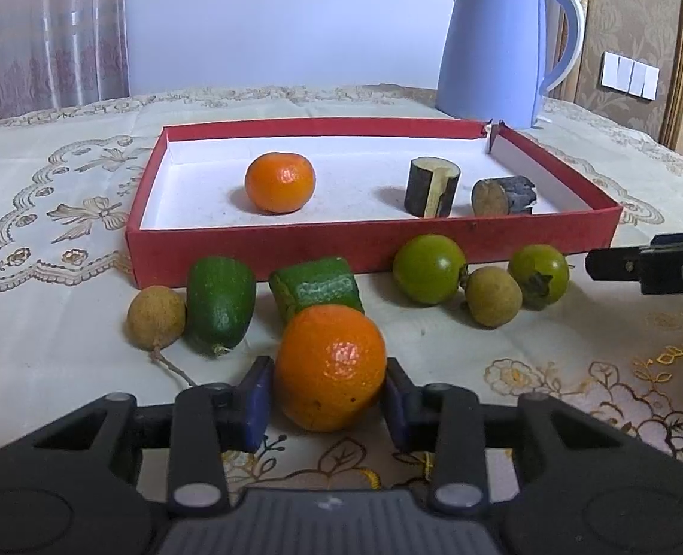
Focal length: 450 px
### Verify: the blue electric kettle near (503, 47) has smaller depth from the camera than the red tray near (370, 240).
nope

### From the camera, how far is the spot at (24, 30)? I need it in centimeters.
about 74 cm

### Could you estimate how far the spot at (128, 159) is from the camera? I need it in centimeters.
about 37 cm

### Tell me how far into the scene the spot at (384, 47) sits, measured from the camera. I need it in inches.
about 43 in

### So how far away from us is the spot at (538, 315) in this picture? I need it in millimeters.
about 217 mm

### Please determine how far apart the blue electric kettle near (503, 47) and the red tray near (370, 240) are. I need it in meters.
about 0.45 m

